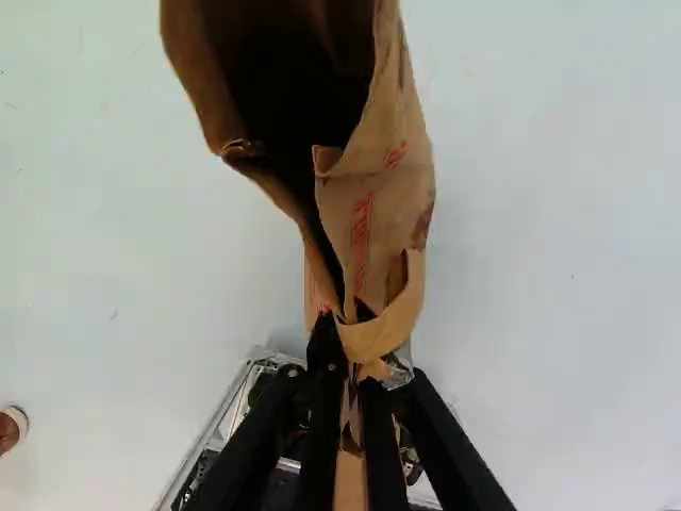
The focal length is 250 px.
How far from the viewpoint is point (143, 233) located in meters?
0.610

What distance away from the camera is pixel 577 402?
72.8 centimetres

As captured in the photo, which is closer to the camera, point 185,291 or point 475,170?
point 475,170

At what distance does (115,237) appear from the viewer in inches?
24.12

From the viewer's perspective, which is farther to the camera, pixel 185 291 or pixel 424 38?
pixel 185 291

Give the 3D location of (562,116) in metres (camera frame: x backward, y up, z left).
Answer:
(-0.529, 0.324, -0.457)

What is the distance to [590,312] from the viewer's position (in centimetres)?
65.0

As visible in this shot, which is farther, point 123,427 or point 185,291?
point 123,427

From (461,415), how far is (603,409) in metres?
0.433

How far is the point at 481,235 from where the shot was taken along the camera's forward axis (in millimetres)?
602

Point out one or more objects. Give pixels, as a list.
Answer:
- bag (378, 208)

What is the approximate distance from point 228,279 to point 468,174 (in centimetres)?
62.7

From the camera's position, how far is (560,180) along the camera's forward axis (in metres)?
0.565

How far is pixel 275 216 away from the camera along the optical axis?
1.948 ft

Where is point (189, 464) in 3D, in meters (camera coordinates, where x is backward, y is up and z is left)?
(-0.364, -0.289, 0.233)

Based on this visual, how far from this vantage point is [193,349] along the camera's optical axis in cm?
70.0

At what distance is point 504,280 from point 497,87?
430 mm

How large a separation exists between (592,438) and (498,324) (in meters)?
0.541
